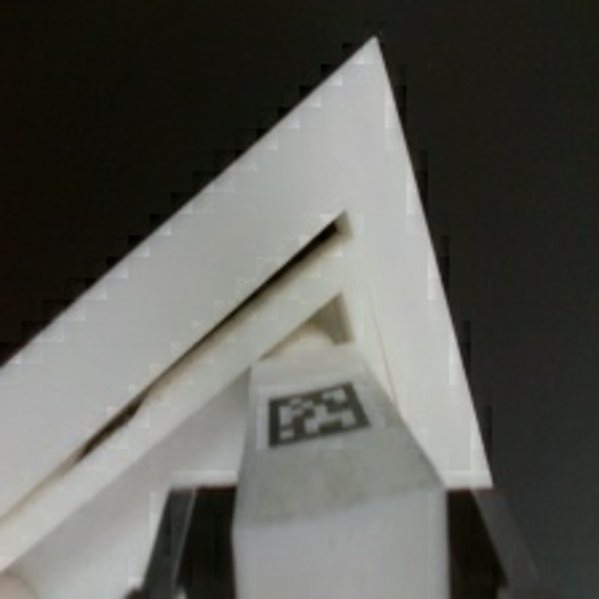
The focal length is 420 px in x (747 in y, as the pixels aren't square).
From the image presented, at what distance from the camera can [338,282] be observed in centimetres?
12.2

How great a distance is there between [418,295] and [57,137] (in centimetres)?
11.8

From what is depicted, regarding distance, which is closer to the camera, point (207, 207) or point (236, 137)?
point (207, 207)

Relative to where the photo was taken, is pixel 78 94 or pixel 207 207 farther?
pixel 78 94

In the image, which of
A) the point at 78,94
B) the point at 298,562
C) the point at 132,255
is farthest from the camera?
the point at 78,94

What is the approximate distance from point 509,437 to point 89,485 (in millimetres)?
146

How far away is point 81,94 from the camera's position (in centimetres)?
13.7

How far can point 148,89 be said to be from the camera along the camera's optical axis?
0.458 feet

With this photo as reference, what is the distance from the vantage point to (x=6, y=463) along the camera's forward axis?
0.116 m

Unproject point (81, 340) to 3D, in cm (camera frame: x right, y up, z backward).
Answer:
(-6.1, -0.7, -11.6)

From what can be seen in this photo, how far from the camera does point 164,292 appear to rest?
0.386ft

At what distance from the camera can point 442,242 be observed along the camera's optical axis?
0.154 meters

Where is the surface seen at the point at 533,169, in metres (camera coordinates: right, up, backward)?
(0.084, 0.026, -0.156)

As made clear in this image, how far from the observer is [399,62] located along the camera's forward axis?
14.8 cm

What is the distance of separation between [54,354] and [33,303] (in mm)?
34

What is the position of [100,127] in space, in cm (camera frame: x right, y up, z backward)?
(-6.7, 3.1, -13.9)

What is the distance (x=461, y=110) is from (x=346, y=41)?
1.72 inches

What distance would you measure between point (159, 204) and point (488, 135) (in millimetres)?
117

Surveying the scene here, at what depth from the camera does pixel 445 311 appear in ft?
0.409

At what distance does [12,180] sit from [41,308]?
25 millimetres

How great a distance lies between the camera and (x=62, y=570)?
147 mm

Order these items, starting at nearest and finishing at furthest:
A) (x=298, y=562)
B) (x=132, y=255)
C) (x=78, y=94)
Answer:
(x=298, y=562), (x=132, y=255), (x=78, y=94)

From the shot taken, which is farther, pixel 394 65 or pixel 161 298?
pixel 394 65
